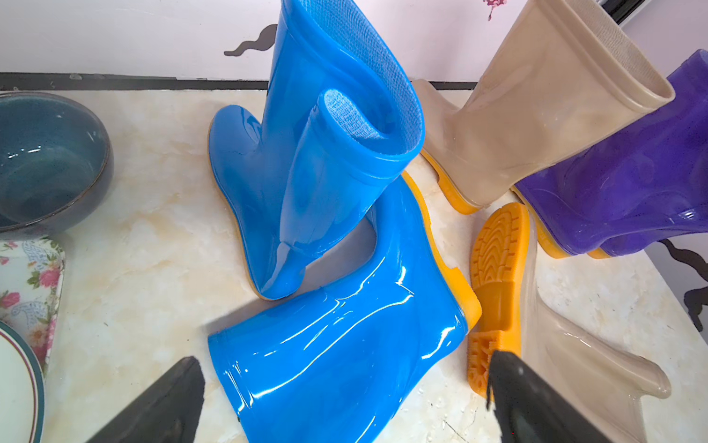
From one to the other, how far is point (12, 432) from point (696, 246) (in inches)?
38.65

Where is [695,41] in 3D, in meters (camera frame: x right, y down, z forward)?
(0.604, -0.300, 0.557)

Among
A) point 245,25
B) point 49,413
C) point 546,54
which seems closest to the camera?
point 49,413

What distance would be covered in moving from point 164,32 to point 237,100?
11.8 centimetres

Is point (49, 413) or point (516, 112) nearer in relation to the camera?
point (49, 413)

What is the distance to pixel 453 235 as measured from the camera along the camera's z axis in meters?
0.481

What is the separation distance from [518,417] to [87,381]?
347 millimetres

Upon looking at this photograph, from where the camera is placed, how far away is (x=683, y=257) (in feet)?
2.083

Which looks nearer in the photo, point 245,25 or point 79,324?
point 79,324

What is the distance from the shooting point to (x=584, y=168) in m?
0.461

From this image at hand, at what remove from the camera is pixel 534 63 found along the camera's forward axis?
335mm

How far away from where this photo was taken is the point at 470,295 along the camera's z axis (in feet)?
1.233

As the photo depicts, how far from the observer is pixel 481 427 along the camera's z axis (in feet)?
1.262

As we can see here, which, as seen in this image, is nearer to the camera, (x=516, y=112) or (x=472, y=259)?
(x=516, y=112)

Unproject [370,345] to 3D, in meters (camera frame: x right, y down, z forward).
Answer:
(0.017, 0.119, 0.336)

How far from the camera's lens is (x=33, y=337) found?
0.893ft

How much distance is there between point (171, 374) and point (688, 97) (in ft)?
1.728

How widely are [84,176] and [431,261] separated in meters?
0.389

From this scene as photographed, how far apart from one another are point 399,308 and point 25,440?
32.6cm

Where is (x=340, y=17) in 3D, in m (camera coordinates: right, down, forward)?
(-0.007, -0.104, 0.164)

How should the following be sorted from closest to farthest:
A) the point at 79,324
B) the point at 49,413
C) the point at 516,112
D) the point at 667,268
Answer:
1. the point at 49,413
2. the point at 79,324
3. the point at 516,112
4. the point at 667,268

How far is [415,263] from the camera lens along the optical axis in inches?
14.27

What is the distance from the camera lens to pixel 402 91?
157 mm
